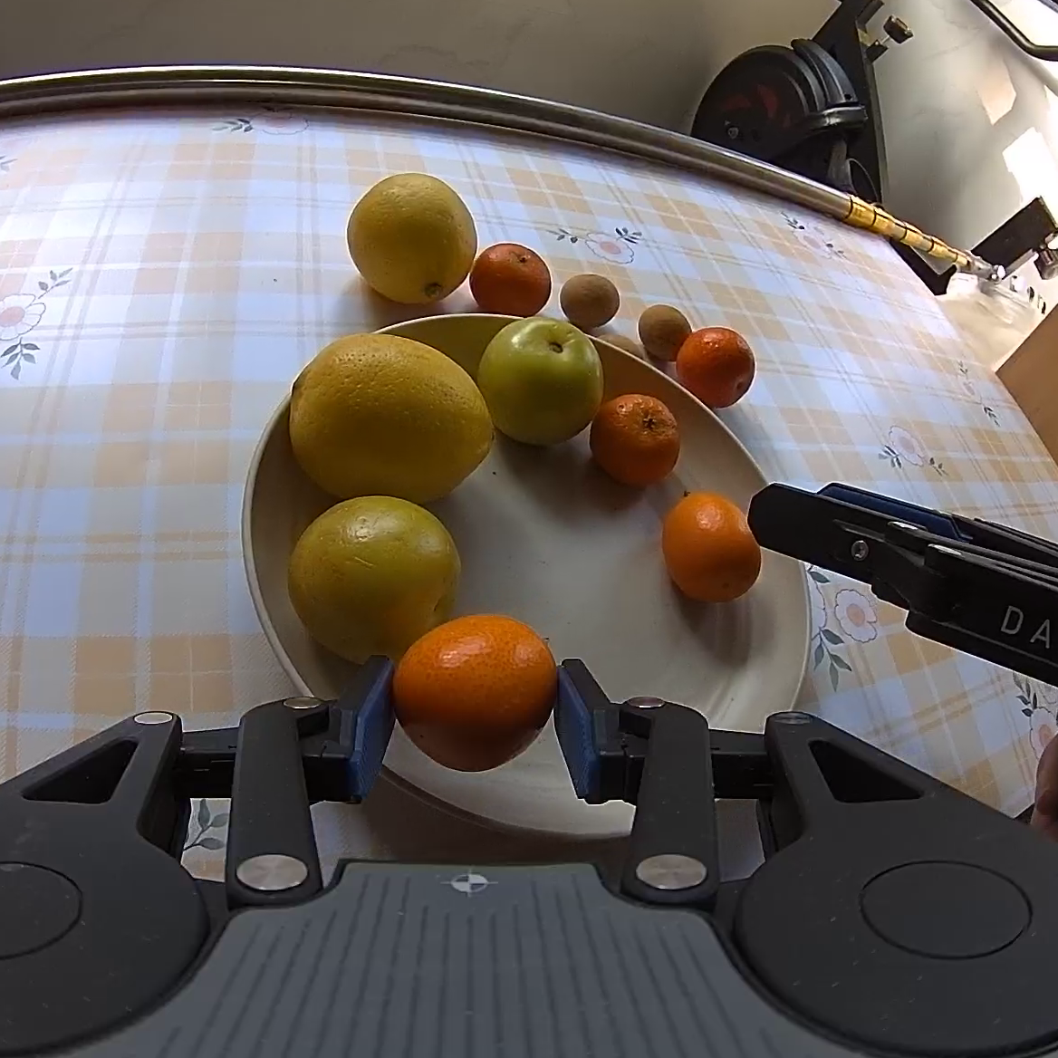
Q1. Say the depth of the metal pole. No need to be exact. Answer in a sentence.
A1. I'd estimate 38 cm.

Q2. Which is nearer to us in this shot, the large lemon or the mandarin? Answer in a sentence.
A2. The mandarin is in front.

Q3. Could you check which is nearer to the camera, the exercise bike or the checked tablecloth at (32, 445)? Tell me briefly.
A3. The checked tablecloth.

Q4. Estimate the distance from the camera to the yellow-green citrus. No need to be exact. Answer in a sentence.
A4. The yellow-green citrus sits about 17 cm away.

Q5. From this photo, how wide is the mandarin? No need to be exact. Tell me briefly.
A5. About 3 cm across.

